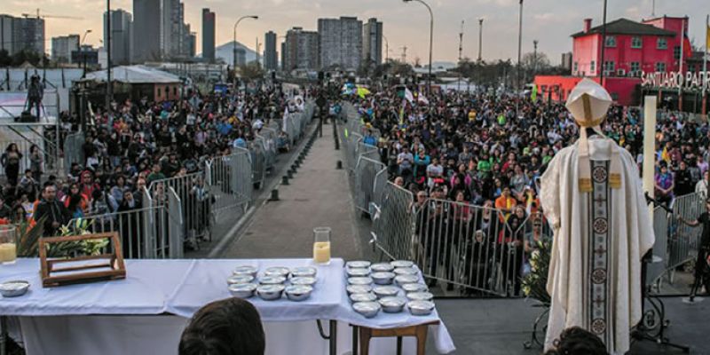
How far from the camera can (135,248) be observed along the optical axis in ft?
34.0

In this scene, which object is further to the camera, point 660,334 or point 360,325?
point 660,334

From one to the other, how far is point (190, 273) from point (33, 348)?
4.21ft

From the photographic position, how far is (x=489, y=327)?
7949 millimetres

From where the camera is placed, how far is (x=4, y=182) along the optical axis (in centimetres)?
2072

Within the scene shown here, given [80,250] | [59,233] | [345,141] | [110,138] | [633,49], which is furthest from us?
[633,49]

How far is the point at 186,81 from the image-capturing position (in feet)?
225

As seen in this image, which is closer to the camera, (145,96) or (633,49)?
(145,96)

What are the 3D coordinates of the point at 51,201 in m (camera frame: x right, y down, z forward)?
(-4.07, 0.33, 9.79)

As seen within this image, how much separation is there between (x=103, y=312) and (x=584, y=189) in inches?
161

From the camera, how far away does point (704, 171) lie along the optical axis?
16.4 meters

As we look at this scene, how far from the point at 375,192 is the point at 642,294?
8460 mm

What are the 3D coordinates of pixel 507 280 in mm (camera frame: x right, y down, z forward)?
(1985, 1337, 9508)

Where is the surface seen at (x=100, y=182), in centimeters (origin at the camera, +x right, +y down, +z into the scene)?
(-494, 9, 1416)

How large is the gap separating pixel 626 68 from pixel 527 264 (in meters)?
69.6

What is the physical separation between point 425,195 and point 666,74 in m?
48.9

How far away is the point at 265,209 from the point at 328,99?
158 ft

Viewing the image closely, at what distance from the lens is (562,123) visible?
1323 inches

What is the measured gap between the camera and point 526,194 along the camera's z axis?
38.7 ft

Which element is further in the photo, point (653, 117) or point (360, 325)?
point (653, 117)

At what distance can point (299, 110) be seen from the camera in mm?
41719

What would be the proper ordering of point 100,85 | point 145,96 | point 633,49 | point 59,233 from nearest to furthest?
point 59,233
point 100,85
point 145,96
point 633,49

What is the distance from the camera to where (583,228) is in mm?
6465
